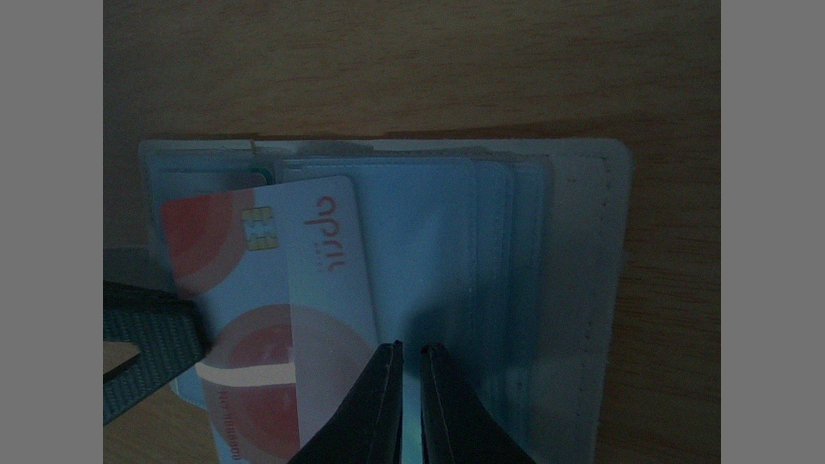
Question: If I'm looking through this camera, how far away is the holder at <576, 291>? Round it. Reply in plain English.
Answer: The distance from the camera to the holder at <576, 291> is 0.08 meters.

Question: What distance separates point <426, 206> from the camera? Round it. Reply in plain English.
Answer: In this image, the depth of point <426, 206> is roughly 0.09 meters.

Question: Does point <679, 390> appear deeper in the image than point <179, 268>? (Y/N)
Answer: N

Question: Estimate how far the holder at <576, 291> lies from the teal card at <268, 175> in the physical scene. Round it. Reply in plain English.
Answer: The distance of the teal card at <268, 175> from the holder at <576, 291> is about 0.09 meters.

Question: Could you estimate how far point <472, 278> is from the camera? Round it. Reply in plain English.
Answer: The z-distance from the camera to point <472, 278> is 0.09 meters.

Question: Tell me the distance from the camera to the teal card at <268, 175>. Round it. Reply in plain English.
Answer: By my estimate, the teal card at <268, 175> is 0.11 meters from the camera.

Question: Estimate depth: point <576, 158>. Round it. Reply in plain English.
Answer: Point <576, 158> appears at a camera distance of 0.08 meters.

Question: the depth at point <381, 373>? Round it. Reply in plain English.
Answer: The estimated depth of point <381, 373> from the camera is 0.08 meters.

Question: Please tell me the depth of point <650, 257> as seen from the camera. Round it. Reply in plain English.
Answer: From the viewpoint of this photo, point <650, 257> is 0.08 meters away.

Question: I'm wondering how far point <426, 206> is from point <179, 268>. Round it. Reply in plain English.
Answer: Point <179, 268> and point <426, 206> sit about 0.07 meters from each other.

